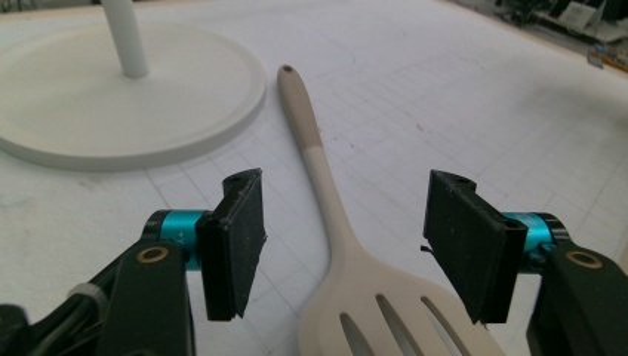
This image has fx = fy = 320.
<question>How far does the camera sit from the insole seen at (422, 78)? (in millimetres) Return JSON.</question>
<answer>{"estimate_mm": null}</answer>
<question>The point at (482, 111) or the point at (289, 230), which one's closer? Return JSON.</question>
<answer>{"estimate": "point at (289, 230)"}</answer>
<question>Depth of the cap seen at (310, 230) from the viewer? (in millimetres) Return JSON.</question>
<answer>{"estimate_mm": null}</answer>
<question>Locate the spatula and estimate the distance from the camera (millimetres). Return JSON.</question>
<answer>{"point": [335, 223], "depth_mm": 194}</answer>
